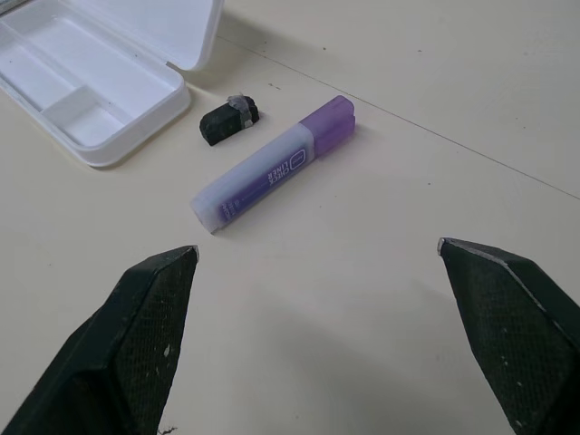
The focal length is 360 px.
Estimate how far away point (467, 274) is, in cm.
8.7
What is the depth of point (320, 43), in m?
0.29
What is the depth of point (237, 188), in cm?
19.0
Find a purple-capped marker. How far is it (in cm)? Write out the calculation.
Position in the image: (272, 164)
Edges: (199, 218), (354, 109)
Apparent size = √((354 − 199)² + (218 − 109)²) = 189 px
Physical size ≈ 11.2 cm
Depth = focal length × physical size ÷ apparent size = 360 × 11.2 ÷ 189 = 21.3 cm
